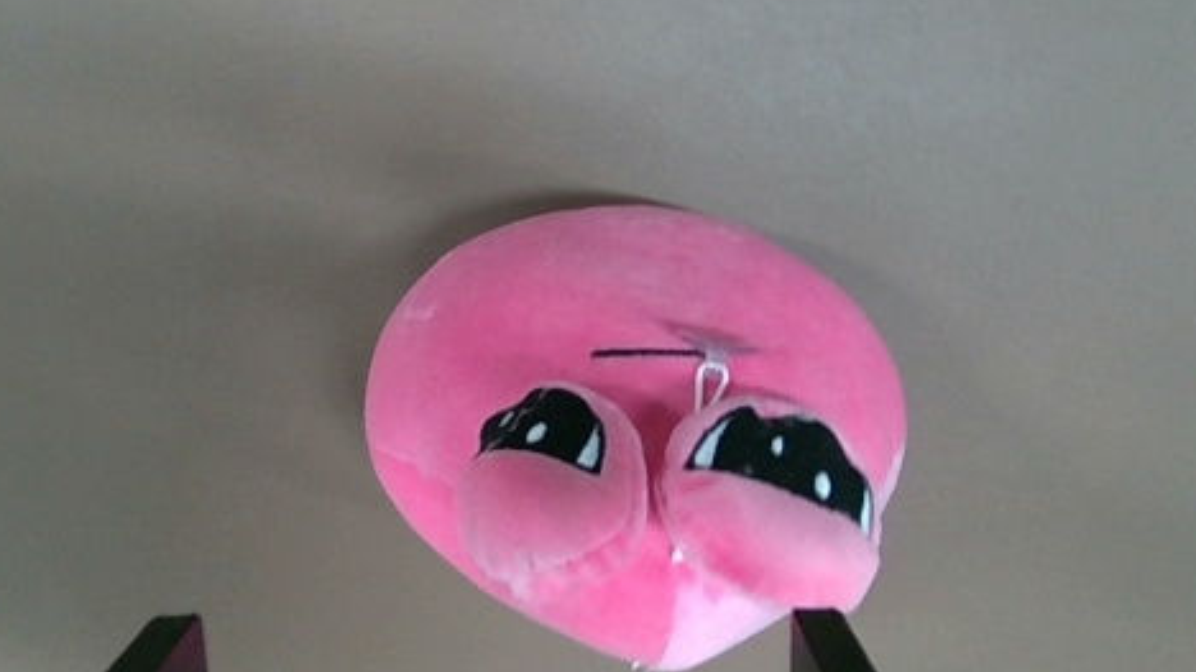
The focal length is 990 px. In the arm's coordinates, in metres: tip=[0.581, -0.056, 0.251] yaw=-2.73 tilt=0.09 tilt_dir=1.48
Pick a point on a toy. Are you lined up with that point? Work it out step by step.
Toy: pixel (637, 420)
Spot straight below the gripper: (533, 447)
Offset right in the image ≈ 0.027 m
Offset up in the image ≈ -0.004 m
Image right, in the arm's axes = (cos(yaw), sin(yaw)) = (cos(-2.73), sin(-2.73)) = (-0.916, -0.400)
Image up, in the arm's axes = (-sin(yaw), cos(yaw)) = (0.400, -0.916)
Move = offset right × image right + offset up × image up = 0.027 × (-0.916, -0.400) + (-0.004) × (0.400, -0.916) = (-0.026, -0.007) m
Target = tip + move = (0.581, -0.056) + (-0.026, -0.007) = (0.555, -0.063) m
Length of the move = √((-0.026)² + (-0.007)²) = 0.027 m
Lined up (within 0.02 m)? 0.027 ≥ 0.02, so no
